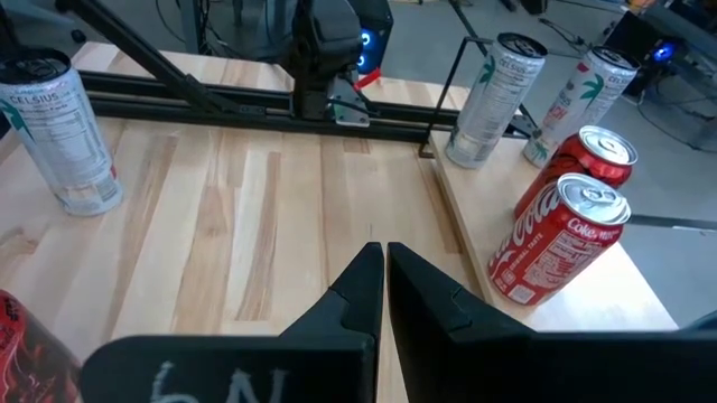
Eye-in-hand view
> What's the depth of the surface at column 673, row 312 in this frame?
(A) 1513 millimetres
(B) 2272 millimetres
A
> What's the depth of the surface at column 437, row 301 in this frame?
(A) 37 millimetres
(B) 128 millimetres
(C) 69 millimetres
C
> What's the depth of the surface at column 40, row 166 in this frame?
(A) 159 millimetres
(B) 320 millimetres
B
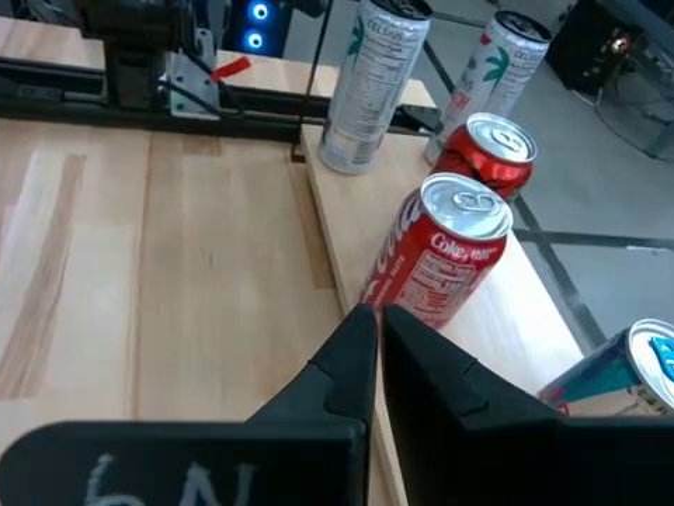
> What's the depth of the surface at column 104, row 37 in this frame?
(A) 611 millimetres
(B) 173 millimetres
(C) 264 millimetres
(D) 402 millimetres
D
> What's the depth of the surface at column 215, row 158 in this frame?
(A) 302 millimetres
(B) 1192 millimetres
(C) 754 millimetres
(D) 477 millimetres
D
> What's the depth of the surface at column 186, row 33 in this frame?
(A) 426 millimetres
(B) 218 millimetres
A
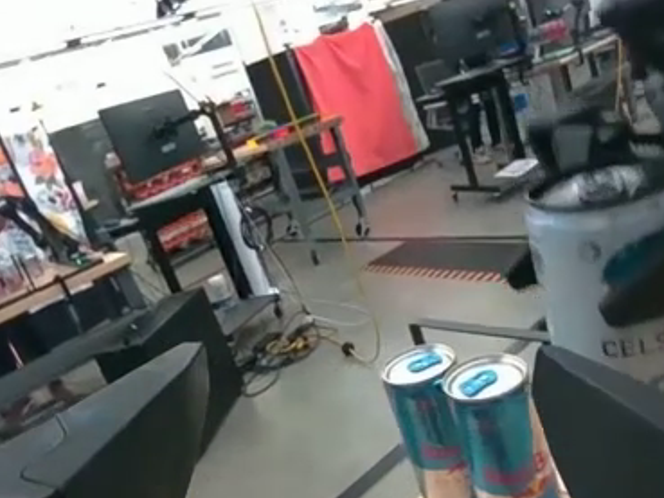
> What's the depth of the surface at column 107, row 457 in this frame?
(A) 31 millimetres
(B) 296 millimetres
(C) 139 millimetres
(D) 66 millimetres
D
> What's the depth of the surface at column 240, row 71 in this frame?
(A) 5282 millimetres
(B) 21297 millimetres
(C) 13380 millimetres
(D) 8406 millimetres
A
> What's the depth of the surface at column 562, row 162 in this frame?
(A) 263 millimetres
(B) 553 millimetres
A
